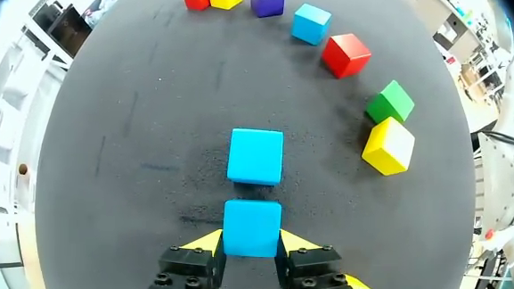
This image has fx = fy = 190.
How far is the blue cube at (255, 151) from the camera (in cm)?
11.3
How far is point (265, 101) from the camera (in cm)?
14.7
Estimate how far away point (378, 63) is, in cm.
15.5
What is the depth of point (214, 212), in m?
0.131
